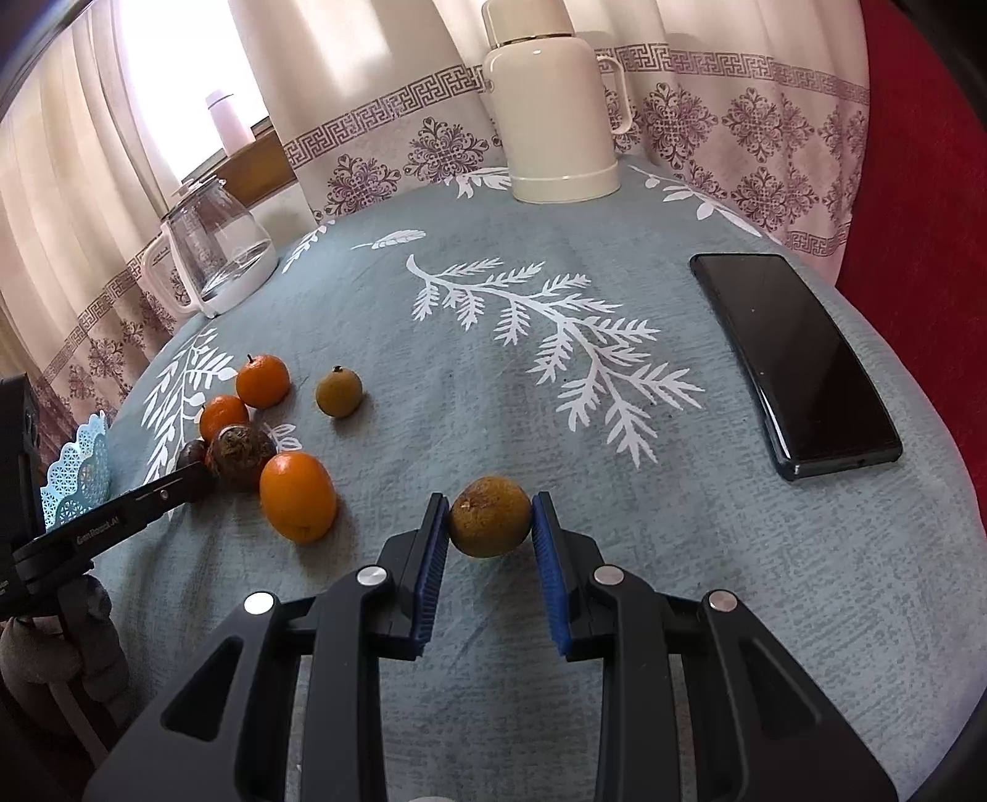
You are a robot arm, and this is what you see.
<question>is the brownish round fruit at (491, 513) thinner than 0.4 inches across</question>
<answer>Nope.</answer>
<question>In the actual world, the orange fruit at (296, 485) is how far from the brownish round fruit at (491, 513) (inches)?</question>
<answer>3.5</answer>
